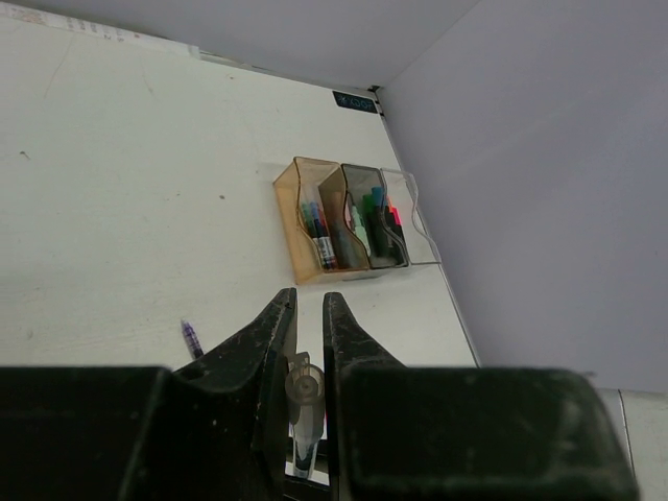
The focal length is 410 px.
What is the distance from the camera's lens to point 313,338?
0.526 metres

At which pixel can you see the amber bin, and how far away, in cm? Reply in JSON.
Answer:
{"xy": [294, 218], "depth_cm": 56.0}

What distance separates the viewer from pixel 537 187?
0.659 meters

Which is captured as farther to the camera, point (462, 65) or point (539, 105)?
point (462, 65)

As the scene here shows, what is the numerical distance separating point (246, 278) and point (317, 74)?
442mm

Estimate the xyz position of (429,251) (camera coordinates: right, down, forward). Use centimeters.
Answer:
(18.9, -0.6, 75.0)

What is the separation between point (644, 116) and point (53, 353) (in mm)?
751

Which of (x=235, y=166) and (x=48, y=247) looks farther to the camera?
(x=235, y=166)

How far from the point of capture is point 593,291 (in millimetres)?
617

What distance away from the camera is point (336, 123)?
71.7 centimetres

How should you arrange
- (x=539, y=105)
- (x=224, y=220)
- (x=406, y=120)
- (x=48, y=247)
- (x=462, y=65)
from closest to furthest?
(x=48, y=247)
(x=224, y=220)
(x=539, y=105)
(x=462, y=65)
(x=406, y=120)

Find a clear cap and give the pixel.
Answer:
(304,385)

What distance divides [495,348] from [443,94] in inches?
18.83

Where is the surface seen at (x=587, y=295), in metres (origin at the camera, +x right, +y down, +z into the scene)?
(0.401, 0.064, 0.623)

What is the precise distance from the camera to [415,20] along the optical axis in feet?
2.273

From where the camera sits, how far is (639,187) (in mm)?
563

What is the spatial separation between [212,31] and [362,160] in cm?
30.8

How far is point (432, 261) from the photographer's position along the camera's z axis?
74.6 centimetres

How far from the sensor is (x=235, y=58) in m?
0.643
